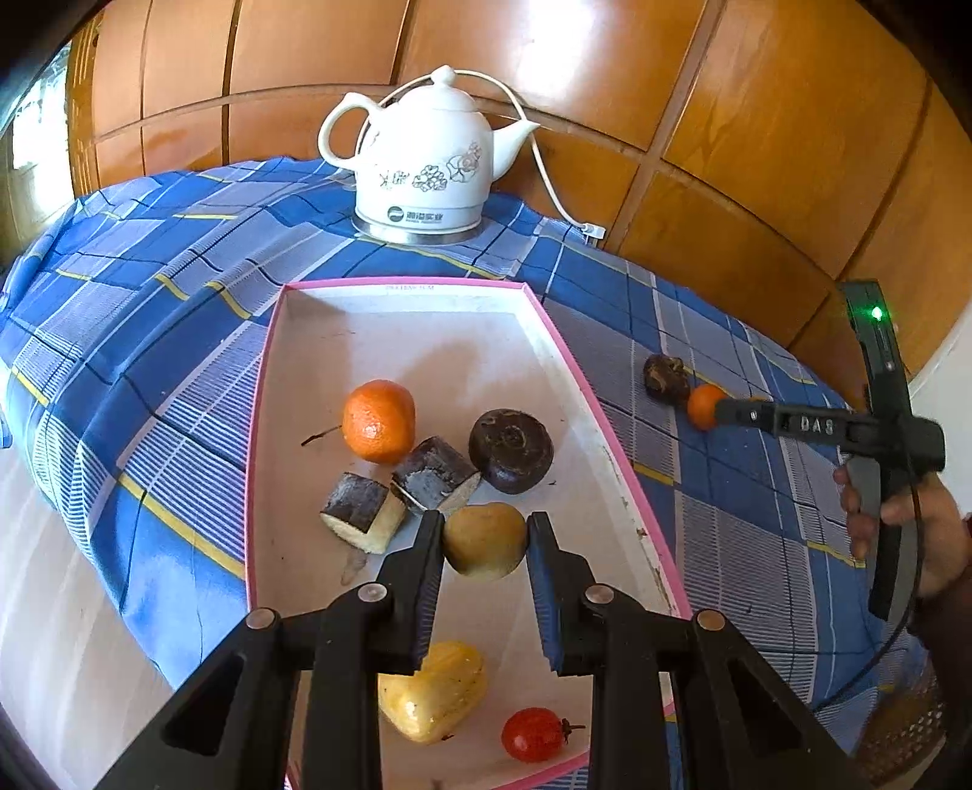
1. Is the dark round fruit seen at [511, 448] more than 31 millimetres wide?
Yes.
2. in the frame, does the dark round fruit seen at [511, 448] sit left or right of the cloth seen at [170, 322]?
Right.
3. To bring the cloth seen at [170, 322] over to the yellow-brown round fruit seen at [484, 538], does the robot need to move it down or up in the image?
Down.
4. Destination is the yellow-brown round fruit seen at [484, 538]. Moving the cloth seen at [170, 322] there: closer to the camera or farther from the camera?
Closer.
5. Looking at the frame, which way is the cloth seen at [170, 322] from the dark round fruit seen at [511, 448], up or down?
Up.
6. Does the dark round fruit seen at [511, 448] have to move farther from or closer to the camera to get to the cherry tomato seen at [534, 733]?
Closer.
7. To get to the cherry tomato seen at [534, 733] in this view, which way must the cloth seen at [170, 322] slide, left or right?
Right.
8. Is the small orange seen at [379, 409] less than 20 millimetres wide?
No.
